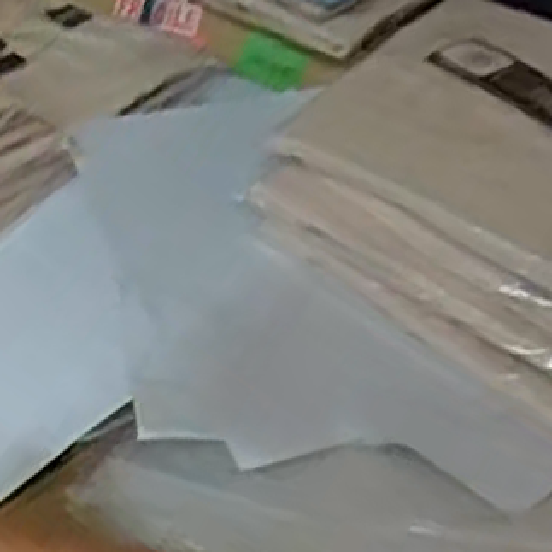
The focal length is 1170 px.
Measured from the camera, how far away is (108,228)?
2.113 ft

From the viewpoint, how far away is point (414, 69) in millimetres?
672

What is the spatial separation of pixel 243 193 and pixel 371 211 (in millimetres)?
73

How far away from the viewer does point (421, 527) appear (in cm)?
51.2

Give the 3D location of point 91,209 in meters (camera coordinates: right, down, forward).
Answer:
(-0.104, -0.037, 0.652)

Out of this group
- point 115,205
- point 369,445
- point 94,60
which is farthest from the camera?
point 94,60

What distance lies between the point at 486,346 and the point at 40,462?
0.23 m

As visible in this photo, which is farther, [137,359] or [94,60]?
[94,60]

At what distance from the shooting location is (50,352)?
59.0cm

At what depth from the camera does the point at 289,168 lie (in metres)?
0.63

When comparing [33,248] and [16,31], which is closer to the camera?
[33,248]

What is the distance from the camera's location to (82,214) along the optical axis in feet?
2.13

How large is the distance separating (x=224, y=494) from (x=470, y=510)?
10.9 centimetres

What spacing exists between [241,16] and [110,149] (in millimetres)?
163

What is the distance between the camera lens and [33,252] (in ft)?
2.10

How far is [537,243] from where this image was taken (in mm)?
588

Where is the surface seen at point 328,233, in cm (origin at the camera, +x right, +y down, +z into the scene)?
(2.8, -2.3, 63.6)

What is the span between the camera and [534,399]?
59.5cm

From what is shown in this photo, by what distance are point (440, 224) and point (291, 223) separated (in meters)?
0.08

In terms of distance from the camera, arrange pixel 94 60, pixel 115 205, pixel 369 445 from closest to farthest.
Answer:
pixel 369 445 → pixel 115 205 → pixel 94 60

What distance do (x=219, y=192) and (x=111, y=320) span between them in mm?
98

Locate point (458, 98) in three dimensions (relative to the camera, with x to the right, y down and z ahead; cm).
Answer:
(10.1, -9.9, 66.2)

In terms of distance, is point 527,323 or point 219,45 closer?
point 527,323
